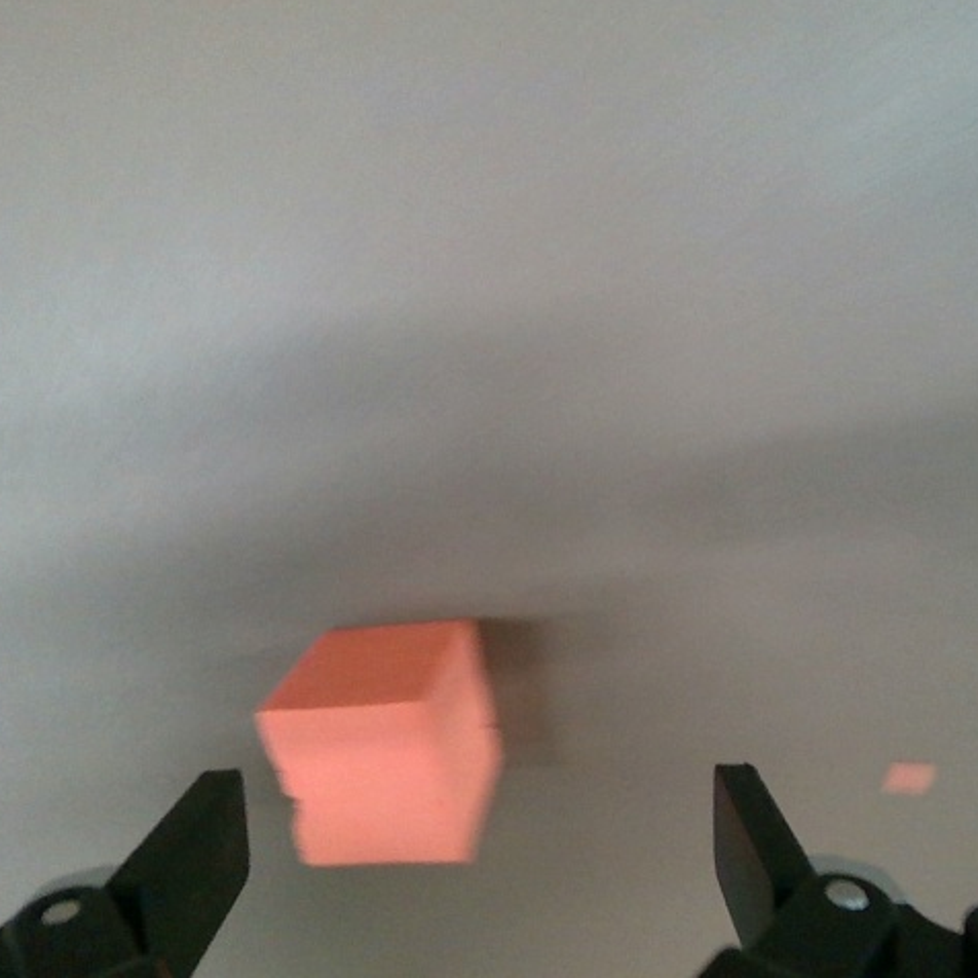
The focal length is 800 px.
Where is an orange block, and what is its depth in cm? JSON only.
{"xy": [387, 746], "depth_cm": 24.3}
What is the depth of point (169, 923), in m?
0.118
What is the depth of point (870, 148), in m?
0.239
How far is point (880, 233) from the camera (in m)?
0.245
